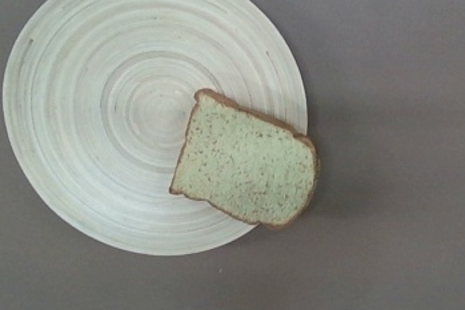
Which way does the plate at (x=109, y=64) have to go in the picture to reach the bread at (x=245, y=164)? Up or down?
Down
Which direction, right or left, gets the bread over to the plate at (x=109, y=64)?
Left
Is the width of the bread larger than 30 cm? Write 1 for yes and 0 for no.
0
